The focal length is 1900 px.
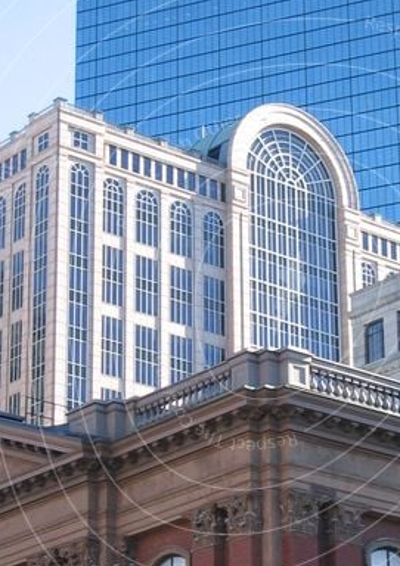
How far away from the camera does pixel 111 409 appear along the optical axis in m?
54.7

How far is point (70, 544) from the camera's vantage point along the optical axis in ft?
177

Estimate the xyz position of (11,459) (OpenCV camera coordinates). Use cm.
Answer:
(-562, 525, 5670)

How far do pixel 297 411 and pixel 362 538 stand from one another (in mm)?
3980

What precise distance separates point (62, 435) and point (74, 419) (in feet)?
4.64

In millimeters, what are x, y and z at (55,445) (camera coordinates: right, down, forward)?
(-4114, 4644, 54205)

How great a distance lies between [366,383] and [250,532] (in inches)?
220

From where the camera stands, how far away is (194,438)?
5131 centimetres

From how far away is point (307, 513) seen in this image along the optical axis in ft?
162

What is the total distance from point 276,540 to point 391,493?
416 centimetres

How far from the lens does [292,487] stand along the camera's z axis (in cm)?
4913

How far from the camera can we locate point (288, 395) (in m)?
49.3

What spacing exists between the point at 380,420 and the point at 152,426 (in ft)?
20.7

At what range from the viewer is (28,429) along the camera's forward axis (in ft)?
181

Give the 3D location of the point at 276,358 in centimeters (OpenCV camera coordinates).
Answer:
(203, 202, 5030)

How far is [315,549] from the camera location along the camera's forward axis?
48997 mm

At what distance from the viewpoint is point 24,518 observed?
2210 inches

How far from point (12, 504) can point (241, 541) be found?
9720 millimetres
